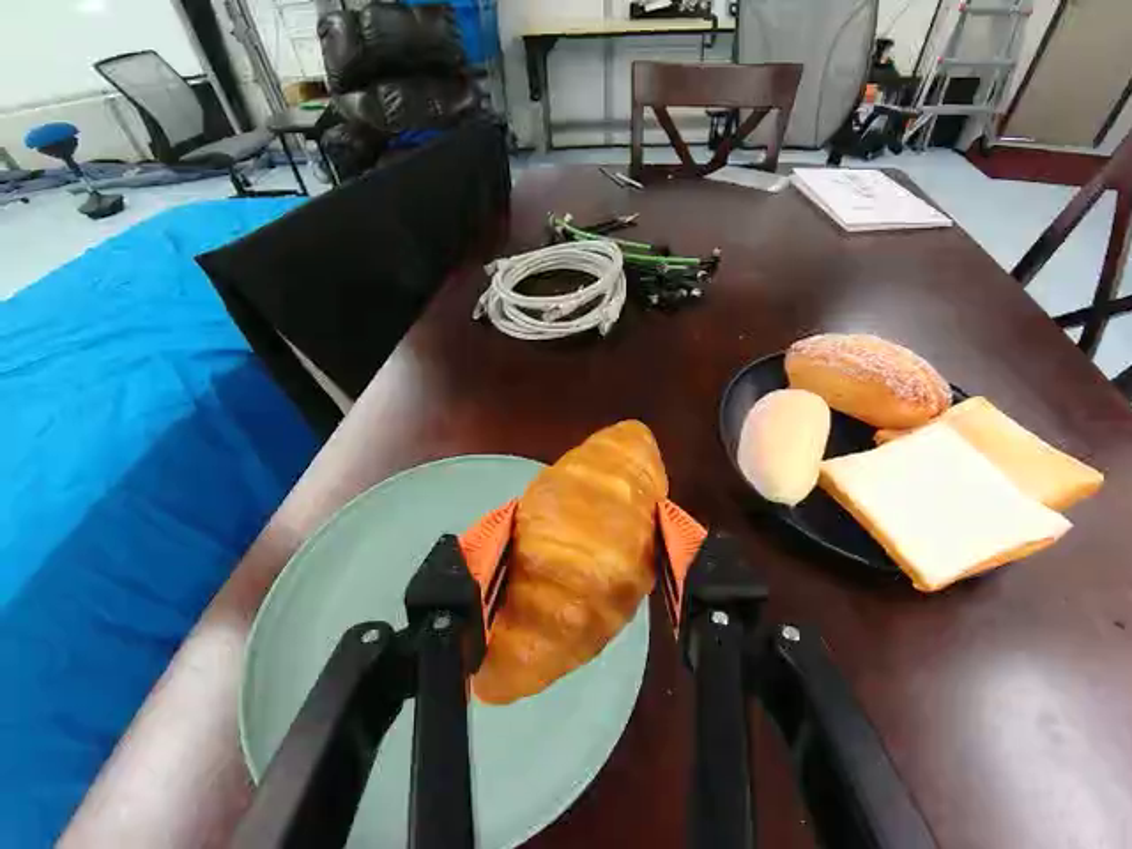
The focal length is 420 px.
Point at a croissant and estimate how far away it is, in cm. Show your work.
Location: (577, 559)
Edge pixels: (511, 549), (652, 585)
Size in pixels = √((652 - 511)² + (585 - 549)²) = 146 px
Real size ≈ 5.6 cm
Depth = focal length · real size / size in pixels = 420 · 5.6 / 146 = 16.1 cm
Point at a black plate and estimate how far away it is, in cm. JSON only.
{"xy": [828, 526], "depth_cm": 31.9}
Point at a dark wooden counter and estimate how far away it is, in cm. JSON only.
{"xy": [991, 708], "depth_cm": 24.5}
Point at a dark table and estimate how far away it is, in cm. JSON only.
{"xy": [761, 280], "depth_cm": 58.9}
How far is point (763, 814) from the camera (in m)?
0.22
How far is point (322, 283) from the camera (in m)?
0.51
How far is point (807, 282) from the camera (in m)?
0.58
